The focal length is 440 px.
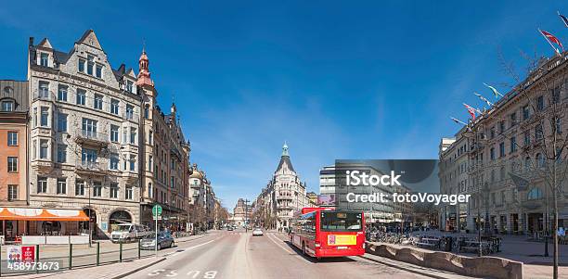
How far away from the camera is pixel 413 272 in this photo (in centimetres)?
1670

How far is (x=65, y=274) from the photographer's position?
16.2 m

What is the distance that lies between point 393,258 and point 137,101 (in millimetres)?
42999

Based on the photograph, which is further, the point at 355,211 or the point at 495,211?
the point at 495,211

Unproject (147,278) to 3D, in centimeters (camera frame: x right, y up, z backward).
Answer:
(-497, -505, -1598)

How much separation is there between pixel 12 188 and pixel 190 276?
3634 centimetres

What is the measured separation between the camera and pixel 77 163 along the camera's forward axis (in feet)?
154

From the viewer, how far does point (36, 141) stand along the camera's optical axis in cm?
4356

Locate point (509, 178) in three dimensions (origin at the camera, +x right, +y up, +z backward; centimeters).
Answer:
(2887, -500, -5647)

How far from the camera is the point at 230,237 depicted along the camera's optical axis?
202 feet

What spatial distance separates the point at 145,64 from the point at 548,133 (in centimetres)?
5298

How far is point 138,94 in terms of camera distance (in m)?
57.0

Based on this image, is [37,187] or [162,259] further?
[37,187]

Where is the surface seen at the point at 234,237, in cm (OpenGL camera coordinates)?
(-693, -1373, -6144)

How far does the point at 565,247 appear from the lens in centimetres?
3084

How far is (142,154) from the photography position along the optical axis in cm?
5694

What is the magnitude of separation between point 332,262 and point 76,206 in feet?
115

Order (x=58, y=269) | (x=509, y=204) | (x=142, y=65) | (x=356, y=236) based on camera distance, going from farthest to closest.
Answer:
(x=142, y=65), (x=509, y=204), (x=356, y=236), (x=58, y=269)

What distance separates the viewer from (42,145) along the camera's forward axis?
44.1 m

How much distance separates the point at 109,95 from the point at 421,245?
37.9 m

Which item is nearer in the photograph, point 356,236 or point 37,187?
point 356,236

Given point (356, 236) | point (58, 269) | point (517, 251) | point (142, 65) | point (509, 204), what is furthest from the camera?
point (142, 65)

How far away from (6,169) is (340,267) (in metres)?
39.0
